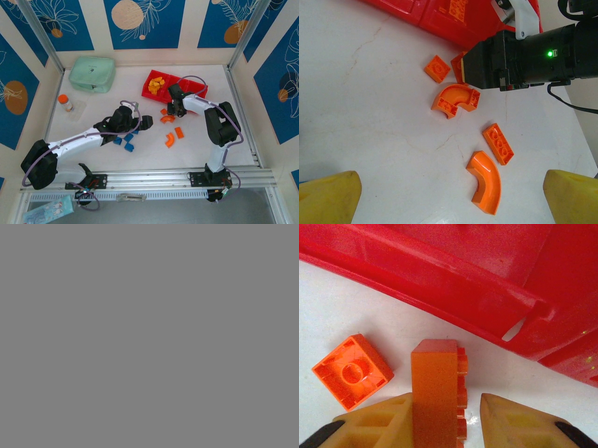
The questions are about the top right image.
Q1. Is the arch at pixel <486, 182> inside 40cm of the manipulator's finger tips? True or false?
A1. True.

